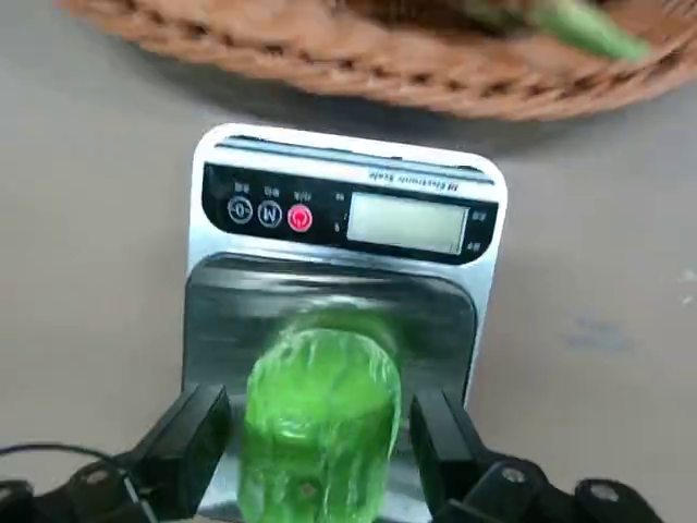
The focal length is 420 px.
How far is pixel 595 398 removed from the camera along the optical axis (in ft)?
0.758

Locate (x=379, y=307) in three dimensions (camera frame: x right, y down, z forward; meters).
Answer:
(0.013, 0.020, 0.200)

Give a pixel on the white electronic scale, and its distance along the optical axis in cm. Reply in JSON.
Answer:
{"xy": [349, 219], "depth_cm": 19.8}

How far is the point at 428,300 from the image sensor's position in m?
0.198

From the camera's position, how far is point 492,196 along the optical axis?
0.193 m

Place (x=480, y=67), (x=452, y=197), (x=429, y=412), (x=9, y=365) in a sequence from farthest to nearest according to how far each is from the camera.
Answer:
(x=9, y=365) → (x=452, y=197) → (x=480, y=67) → (x=429, y=412)

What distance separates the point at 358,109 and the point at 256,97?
0.168 ft

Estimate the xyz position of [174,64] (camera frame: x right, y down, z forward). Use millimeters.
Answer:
(-88, -100, 207)

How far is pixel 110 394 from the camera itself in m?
0.241

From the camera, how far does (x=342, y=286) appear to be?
0.655 ft

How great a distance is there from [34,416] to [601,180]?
0.340 meters

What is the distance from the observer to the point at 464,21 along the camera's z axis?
0.183 metres

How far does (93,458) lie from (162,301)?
0.110 meters

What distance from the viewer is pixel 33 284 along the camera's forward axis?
230mm

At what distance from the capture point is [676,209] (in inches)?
8.30

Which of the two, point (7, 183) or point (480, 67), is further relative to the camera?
point (7, 183)

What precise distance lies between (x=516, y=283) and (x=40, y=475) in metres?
0.300

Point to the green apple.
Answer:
(321, 426)

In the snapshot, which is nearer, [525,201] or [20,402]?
[525,201]
